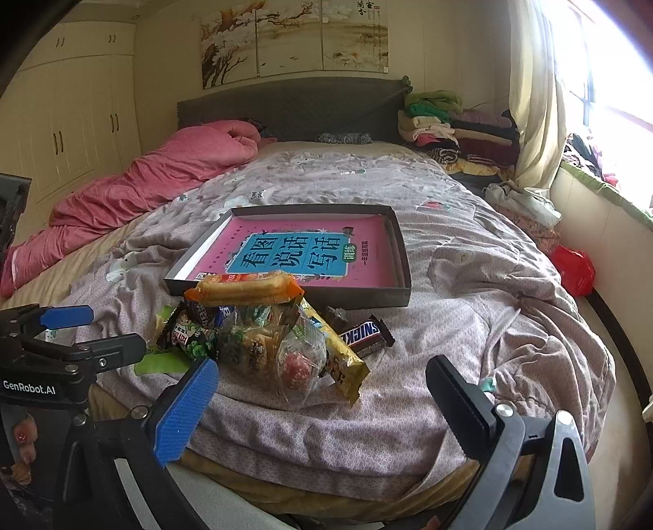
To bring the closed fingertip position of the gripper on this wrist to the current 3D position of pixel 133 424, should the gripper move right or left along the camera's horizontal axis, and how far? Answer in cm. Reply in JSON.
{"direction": "left", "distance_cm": 6.2}

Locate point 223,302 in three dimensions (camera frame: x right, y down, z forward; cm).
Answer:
(-8.6, 1.5, 20.6)

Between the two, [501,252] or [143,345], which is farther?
[501,252]

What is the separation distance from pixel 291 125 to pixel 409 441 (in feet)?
7.32

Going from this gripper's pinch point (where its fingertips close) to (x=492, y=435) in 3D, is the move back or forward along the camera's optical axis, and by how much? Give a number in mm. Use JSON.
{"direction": "back", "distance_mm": 76}

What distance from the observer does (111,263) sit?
1.172ft

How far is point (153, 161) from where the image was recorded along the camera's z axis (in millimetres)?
629

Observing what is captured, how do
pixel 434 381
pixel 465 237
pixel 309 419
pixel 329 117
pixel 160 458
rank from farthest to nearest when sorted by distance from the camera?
1. pixel 329 117
2. pixel 465 237
3. pixel 309 419
4. pixel 434 381
5. pixel 160 458

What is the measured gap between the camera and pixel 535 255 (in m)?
0.33

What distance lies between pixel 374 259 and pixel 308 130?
194.8 cm

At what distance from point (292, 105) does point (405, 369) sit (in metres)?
2.24

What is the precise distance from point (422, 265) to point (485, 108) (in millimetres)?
2283

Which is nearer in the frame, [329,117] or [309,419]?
[309,419]

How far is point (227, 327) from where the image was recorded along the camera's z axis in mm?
215

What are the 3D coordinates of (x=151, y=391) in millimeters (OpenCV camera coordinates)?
(-166, 102, 183)

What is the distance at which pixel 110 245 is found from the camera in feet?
1.56

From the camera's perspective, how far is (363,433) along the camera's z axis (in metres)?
0.16

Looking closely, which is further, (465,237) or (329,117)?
(329,117)

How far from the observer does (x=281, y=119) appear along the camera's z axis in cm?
178.0

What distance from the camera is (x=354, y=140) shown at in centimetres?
162.0

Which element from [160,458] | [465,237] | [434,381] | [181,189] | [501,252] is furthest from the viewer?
[181,189]

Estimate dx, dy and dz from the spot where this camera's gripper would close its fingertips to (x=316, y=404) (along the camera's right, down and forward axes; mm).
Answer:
(-7, 63, 64)

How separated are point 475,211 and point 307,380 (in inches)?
22.05

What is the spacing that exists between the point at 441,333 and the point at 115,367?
27.2 cm

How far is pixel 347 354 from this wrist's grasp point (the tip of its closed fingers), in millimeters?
64

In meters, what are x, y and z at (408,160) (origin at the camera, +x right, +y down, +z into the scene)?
(0.368, -0.540, 0.947)

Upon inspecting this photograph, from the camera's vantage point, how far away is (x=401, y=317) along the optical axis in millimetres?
249
